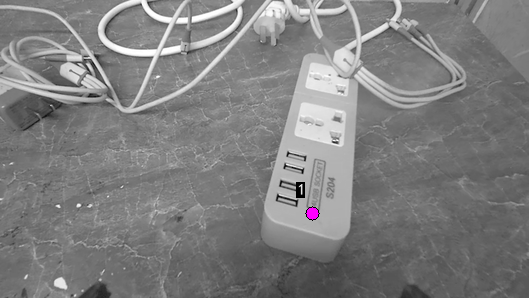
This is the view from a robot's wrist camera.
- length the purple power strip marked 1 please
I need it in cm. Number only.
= 13
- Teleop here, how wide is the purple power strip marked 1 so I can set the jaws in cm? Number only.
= 5
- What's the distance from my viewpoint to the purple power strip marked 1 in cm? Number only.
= 16
